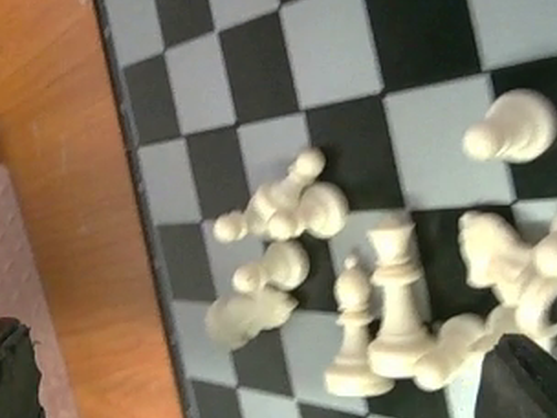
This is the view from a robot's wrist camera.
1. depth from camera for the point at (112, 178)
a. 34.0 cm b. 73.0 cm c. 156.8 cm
a
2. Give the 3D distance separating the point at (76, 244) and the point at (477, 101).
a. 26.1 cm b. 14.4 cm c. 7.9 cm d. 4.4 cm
a
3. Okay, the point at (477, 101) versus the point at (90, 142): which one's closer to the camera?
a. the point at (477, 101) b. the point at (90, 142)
a
